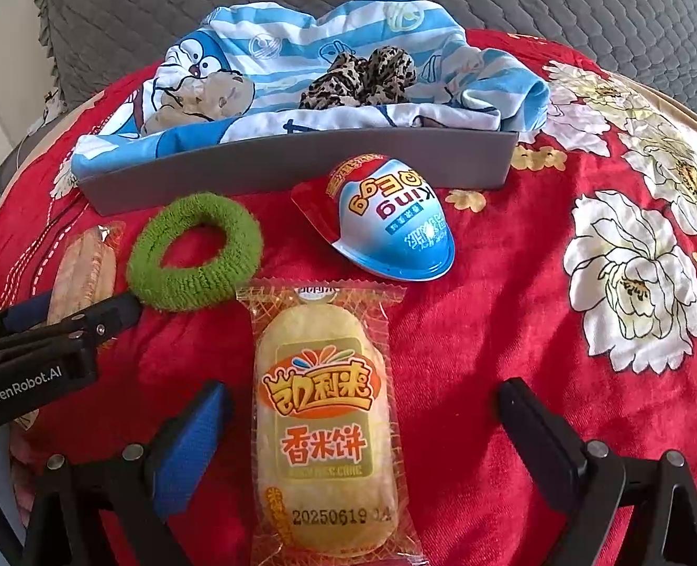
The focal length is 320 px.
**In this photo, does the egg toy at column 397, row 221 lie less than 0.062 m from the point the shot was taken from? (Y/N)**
N

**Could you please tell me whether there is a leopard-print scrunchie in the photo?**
Yes, there is a leopard-print scrunchie resting on the striped cloth.

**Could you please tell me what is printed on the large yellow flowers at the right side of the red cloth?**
The large flowers there are mostly white, not yellow.

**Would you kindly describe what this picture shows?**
A black robot gripper is over a red floral cloth holding packaged rice cakes, a green fuzzy ring, a blue and red egg-shaped package, and a grey box lined with a cartoon-print cloth with a patterned scrunchie on it.

